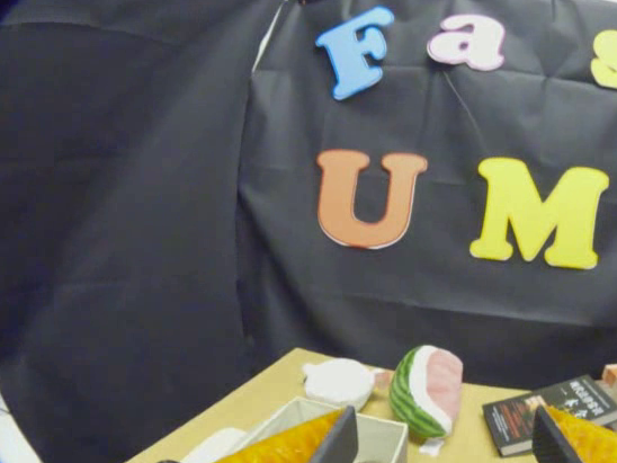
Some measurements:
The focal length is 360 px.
What distance separates the plush watermelon slice near (427, 391) from the camera (centimetres)? A rough figure will do.
Close to 60 cm.
In this picture, how far from the camera is the dark book near (513, 426) (centimetres)? A rough figure will do.
Approximately 52 cm.
What's the camera's distance to pixel (479, 110) (centimetres)? A rough figure will do.
It's roughly 88 cm from the lens.
How far back from the small white soft toy near (339, 381) is pixel (375, 55) along the optical axis (centimetres)? A rough figure will do.
Just about 33 cm.
depth from camera for pixel (160, 309)
In centimetres, please. A rough figure will do.
Close to 100 cm.
Camera distance of pixel (511, 33) (centimetres)? A rough figure will do.
I'd say 82 cm.
In this picture, how far from the camera is pixel (597, 323) (centimetres)? A rough figure will do.
Estimated at 71 cm.
